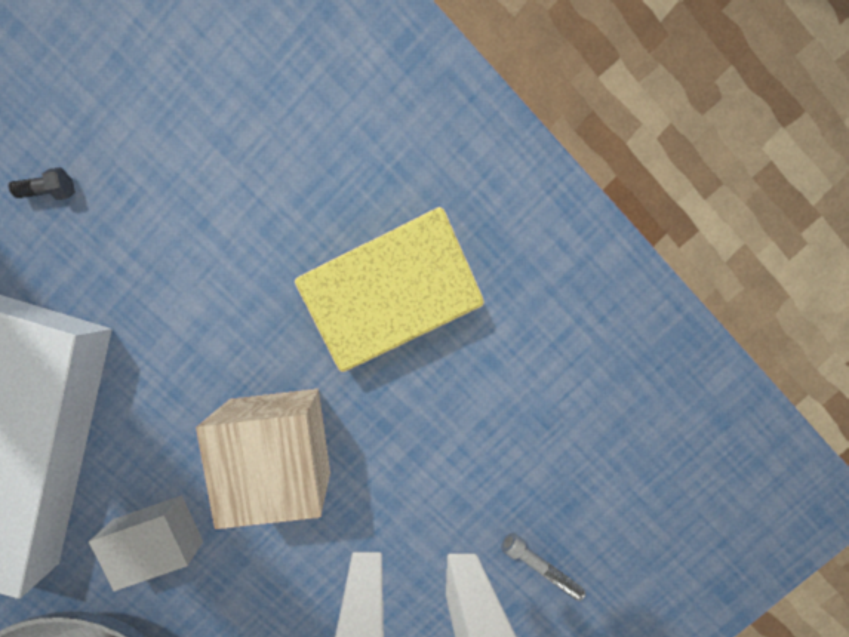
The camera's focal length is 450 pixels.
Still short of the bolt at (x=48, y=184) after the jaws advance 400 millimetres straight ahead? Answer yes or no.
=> no
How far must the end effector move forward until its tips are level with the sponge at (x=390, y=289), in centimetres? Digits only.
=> 17
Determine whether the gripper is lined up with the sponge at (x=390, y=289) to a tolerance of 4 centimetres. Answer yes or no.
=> no
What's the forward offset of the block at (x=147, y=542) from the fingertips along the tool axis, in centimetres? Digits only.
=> 17
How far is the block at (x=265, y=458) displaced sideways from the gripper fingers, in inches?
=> 3 left
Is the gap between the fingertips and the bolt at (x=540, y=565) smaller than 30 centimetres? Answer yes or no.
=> yes
